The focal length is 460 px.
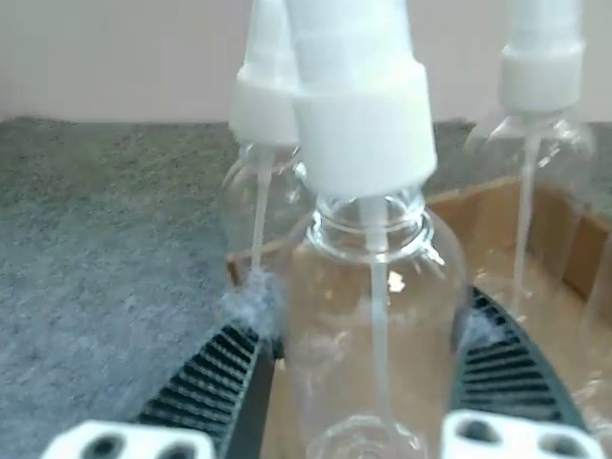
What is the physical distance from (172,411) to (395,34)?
0.260 ft

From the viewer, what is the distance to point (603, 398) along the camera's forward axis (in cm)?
16.9

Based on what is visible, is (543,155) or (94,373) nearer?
(543,155)

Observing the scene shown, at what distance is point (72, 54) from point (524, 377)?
1.498ft

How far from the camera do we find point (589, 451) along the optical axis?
0.227 ft

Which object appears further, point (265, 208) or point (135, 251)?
point (135, 251)

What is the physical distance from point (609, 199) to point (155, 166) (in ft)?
1.019

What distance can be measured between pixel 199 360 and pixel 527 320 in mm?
157

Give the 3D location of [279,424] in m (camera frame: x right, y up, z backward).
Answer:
(-0.010, -0.076, -0.178)

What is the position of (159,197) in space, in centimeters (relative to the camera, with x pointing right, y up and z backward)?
(-10.4, 2.2, -32.6)

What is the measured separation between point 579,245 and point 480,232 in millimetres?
44

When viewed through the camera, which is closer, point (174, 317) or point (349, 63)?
point (349, 63)

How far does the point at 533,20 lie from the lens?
0.128 metres

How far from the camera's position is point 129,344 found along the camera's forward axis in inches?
8.77

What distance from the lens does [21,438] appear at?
0.623 ft

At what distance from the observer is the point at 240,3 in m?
0.351

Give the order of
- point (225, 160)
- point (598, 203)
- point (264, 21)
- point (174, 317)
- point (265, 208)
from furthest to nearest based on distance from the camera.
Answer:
point (225, 160) → point (598, 203) → point (174, 317) → point (265, 208) → point (264, 21)

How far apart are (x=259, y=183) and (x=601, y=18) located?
0.278 meters

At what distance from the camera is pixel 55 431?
19.0cm

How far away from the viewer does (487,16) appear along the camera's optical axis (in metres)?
0.311

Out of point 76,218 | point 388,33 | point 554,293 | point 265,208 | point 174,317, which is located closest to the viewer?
point 388,33

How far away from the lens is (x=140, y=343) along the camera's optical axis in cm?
22.2

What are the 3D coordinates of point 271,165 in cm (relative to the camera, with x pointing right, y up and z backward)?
(-1.1, 2.0, -14.5)
